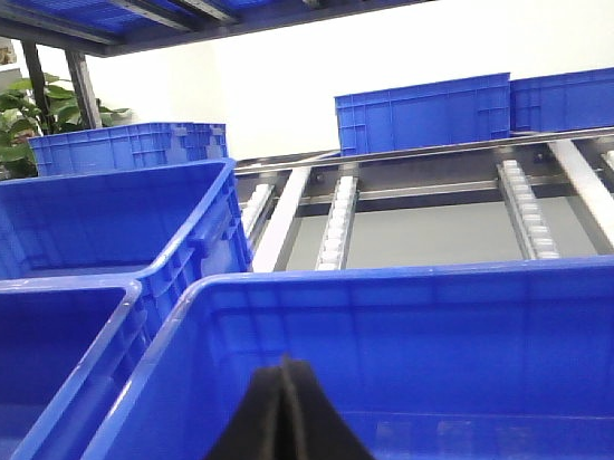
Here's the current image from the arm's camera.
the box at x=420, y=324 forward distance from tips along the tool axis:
32.4 cm
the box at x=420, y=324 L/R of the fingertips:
Right
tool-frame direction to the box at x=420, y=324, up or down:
Down
